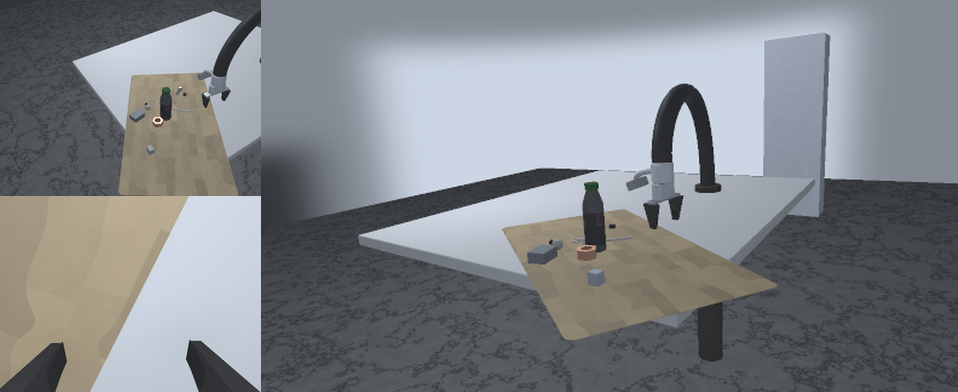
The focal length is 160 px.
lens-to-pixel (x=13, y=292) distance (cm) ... 9.6
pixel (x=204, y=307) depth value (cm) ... 10.7
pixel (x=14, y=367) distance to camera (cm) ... 11.8
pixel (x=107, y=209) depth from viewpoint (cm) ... 8.1
